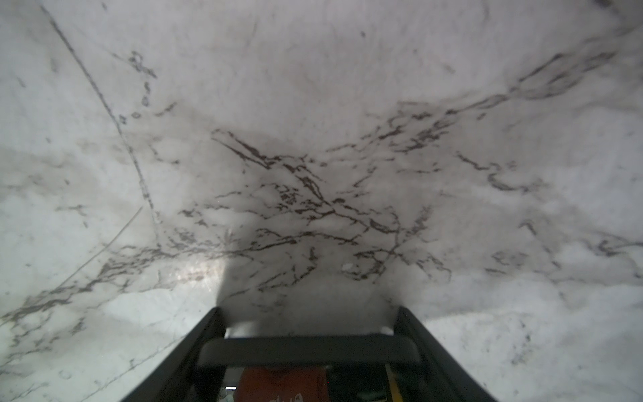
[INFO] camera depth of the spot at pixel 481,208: 7.9 cm
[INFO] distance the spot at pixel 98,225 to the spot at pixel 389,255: 10.7 cm
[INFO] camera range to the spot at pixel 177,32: 6.3 cm
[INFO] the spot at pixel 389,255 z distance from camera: 8.5 cm
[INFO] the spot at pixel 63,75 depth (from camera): 6.6 cm
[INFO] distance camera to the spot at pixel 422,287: 8.9 cm
